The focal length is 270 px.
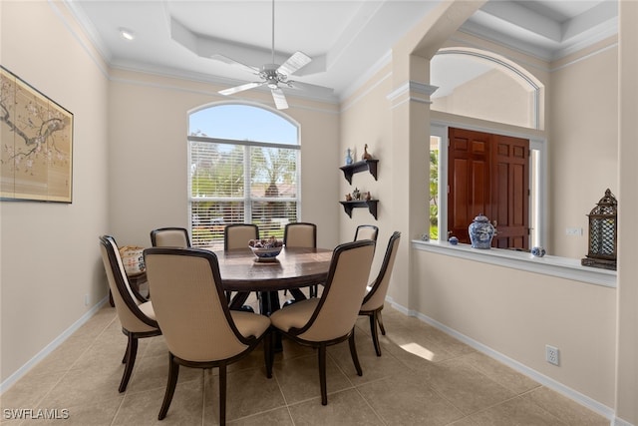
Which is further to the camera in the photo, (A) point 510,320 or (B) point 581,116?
(B) point 581,116

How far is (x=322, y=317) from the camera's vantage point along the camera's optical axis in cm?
170

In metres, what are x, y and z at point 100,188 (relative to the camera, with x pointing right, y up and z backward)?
(-2.71, 0.31, -3.38)

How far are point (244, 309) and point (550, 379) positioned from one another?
242cm

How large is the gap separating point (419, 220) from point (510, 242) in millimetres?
1793

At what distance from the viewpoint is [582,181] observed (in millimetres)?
3580

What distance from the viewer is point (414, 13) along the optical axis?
2811 millimetres

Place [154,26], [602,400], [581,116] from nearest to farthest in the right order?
[602,400]
[154,26]
[581,116]

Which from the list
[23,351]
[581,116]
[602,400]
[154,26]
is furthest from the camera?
[581,116]

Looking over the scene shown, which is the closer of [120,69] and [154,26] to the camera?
[154,26]

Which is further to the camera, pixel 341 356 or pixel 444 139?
pixel 444 139

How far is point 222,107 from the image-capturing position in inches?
172

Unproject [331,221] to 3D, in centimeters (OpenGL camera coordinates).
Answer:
(23, -16, -496)

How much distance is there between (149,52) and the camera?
352 cm

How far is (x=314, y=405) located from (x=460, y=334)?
5.16 ft

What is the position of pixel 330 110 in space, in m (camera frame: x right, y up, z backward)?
(0.21, 1.85, -4.92)

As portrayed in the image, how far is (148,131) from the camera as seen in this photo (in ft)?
12.7

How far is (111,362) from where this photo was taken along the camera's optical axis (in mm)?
2170

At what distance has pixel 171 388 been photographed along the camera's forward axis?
5.23 ft

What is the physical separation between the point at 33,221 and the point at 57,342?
1.11 meters

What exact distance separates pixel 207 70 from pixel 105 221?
2.52 metres

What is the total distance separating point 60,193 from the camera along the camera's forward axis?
2.50 meters

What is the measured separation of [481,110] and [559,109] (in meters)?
0.95
